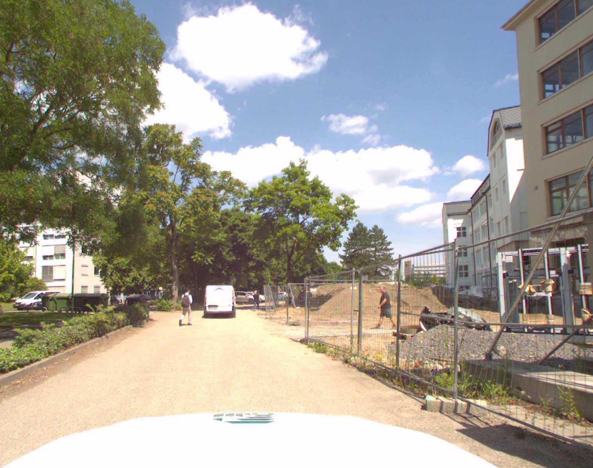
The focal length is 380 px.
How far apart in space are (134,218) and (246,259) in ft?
92.0

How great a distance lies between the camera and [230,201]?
31.1 m

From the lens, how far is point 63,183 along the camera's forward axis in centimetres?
1035

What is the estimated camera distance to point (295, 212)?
2842 cm

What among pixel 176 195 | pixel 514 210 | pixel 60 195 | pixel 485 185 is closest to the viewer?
pixel 60 195

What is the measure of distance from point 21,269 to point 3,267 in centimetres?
180

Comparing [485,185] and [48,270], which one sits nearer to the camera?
[48,270]

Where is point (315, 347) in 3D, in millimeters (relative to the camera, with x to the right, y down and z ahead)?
(421, 2959, 9980)

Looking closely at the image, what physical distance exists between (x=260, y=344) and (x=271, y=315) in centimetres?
1367

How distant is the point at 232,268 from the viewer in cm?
4044

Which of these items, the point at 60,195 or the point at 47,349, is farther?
the point at 60,195

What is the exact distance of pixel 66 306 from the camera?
76.3 feet

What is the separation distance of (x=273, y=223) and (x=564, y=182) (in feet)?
66.3

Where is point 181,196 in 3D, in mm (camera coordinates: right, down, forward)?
(-8589, -2734, 27211)

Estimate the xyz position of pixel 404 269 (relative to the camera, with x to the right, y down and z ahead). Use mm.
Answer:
(1666, 588, 6402)

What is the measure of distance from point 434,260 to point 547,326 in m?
2.02

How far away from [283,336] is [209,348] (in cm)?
401

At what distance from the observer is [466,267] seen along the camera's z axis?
15.8 feet

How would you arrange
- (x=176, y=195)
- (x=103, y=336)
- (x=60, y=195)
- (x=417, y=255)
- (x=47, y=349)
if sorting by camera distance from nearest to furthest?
(x=417, y=255), (x=47, y=349), (x=60, y=195), (x=103, y=336), (x=176, y=195)

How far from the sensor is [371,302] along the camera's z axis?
28.4 m

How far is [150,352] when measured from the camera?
29.0ft

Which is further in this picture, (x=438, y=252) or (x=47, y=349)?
(x=47, y=349)

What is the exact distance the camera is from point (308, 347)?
34.0ft
